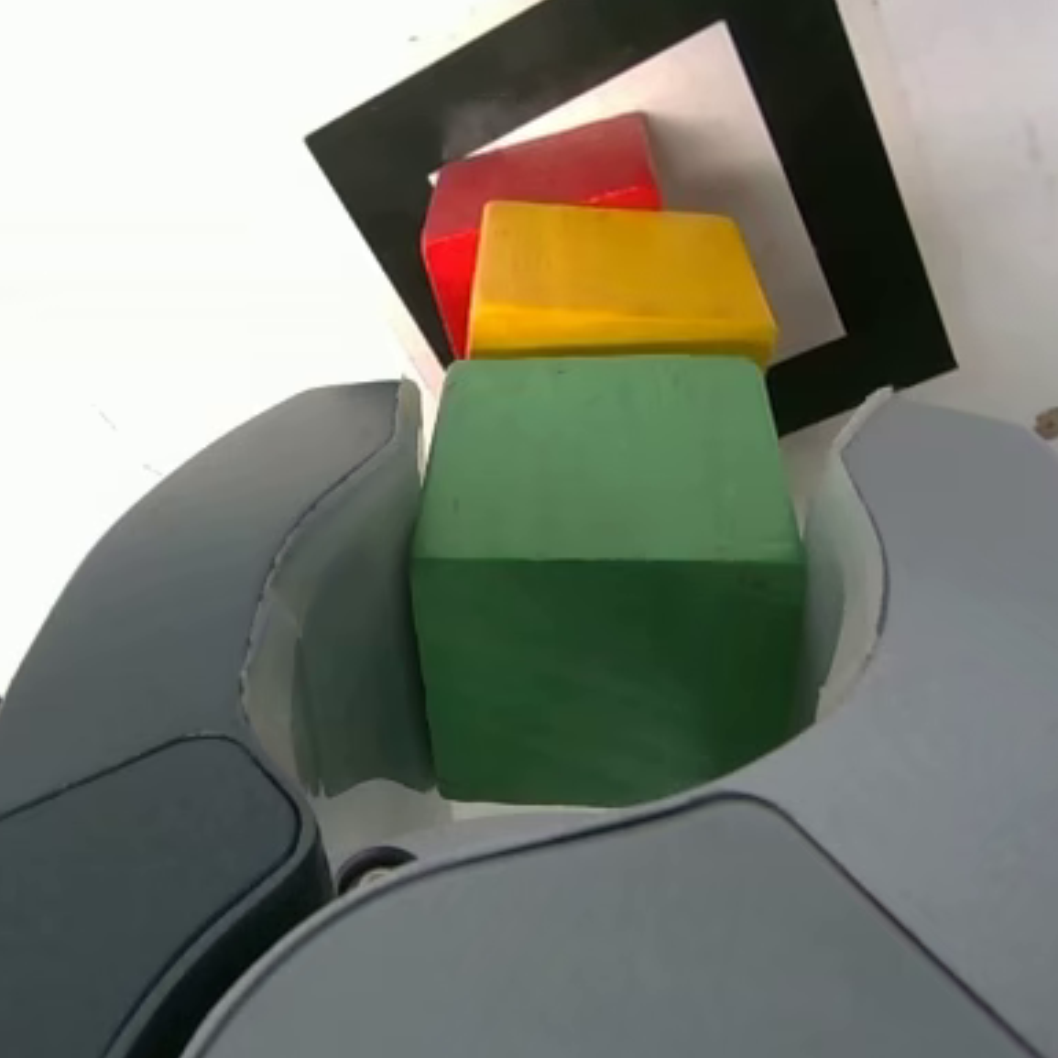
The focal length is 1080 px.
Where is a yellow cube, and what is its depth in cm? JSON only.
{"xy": [570, 278], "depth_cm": 14.8}
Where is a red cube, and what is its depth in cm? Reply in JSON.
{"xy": [594, 163], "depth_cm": 18.6}
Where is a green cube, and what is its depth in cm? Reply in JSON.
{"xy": [619, 630], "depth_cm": 10.5}
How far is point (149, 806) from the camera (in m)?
0.070
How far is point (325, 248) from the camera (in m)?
0.223
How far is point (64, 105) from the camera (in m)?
0.211
